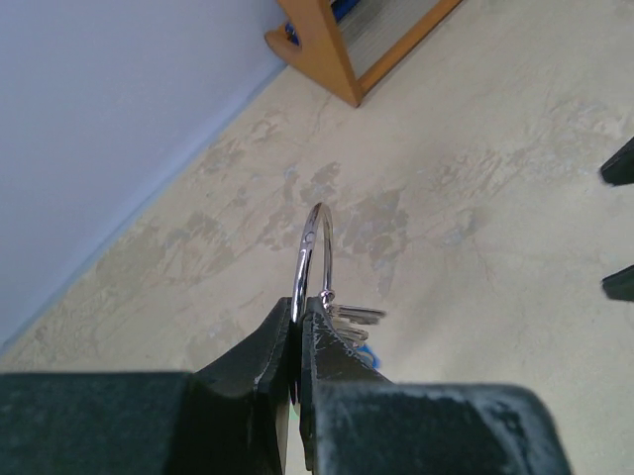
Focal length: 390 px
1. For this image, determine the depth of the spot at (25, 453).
3.0cm.
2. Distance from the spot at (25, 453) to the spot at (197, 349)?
43.2cm.
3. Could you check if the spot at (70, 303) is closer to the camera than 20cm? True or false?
False.
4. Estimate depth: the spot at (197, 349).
43.2cm.
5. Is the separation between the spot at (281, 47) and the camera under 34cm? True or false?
False.
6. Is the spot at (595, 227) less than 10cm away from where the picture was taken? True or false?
False.
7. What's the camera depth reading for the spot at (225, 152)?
53.0cm.
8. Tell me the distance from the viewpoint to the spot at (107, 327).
49.6cm.
